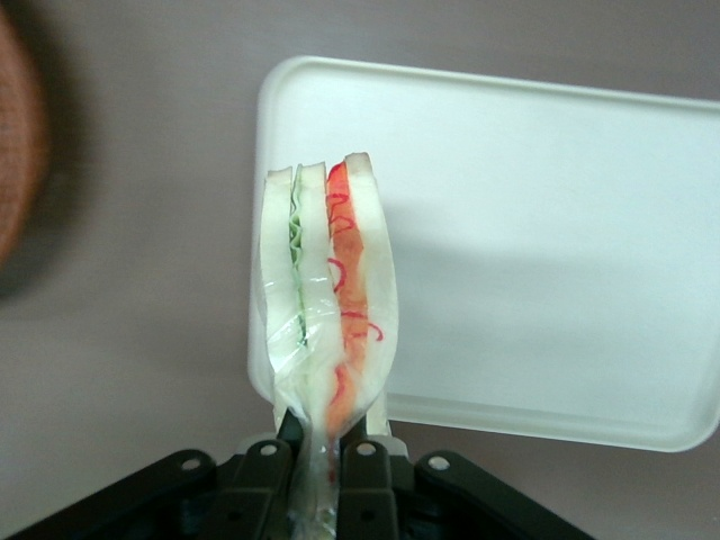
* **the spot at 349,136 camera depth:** 31 centimetres
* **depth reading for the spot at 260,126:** 31 centimetres
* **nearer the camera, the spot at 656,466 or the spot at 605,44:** the spot at 605,44
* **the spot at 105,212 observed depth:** 33 centimetres
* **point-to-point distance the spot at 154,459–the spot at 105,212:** 22 centimetres
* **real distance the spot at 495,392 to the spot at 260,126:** 28 centimetres
